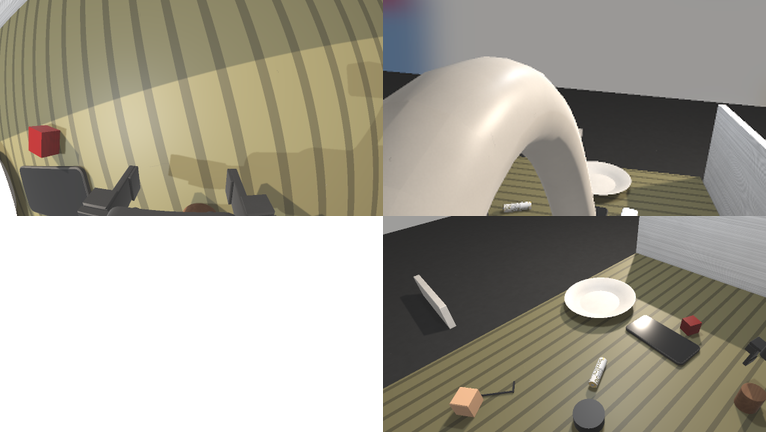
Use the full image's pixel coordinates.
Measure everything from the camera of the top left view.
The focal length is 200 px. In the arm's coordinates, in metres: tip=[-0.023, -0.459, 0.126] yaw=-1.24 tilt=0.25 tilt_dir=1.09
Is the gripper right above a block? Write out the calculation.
Block: at (43, 141)
Going straight down, the gripper lands at: (189, 168)
Error right in the picture ~ -0.161 m
Error up in the picture ~ 0.014 m
Picture right, in the arm's axes = (cos(yaw), sin(yaw)) = (cos(-1.24), sin(-1.24)) = (0.325, -0.946)
Picture up, in the arm's axes = (-sin(yaw), cos(yaw)) = (0.946, 0.325)
Move = error right * picture right + error up * picture up = -0.161 * (0.325, -0.946) + 0.014 * (0.946, 0.325) = (-0.039, 0.157) m
Goal = tip + move = (-0.023, -0.459) + (-0.039, 0.157) = (-0.062, -0.302) m
Distance to move = sqrt((-0.039)**2 + 0.157**2) = 0.162 m
Lined up (within 0.02 m)? 0.162 >= 0.02, so no
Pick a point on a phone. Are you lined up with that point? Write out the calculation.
Phone: at (56, 190)
Going straight down, the gripper lands at: (189, 168)
Error right in the picture ~ -0.172 m
Error up in the picture ~ -0.053 m
Picture right, in the arm's axes = (cos(yaw), sin(yaw)) = (cos(-1.24), sin(-1.24)) = (0.325, -0.946)
Picture up, in the arm's axes = (-sin(yaw), cos(yaw)) = (0.946, 0.325)
Move = error right * picture right + error up * picture up = -0.172 * (0.325, -0.946) + (-0.053) * (0.946, 0.325) = (-0.106, 0.145) m
Goal = tip + move = (-0.023, -0.459) + (-0.106, 0.145) = (-0.129, -0.314) m
Distance to move = sqrt((-0.106)**2 + 0.145**2) = 0.180 m
Lined up (within 0.02 m)? 0.180 >= 0.02, so no
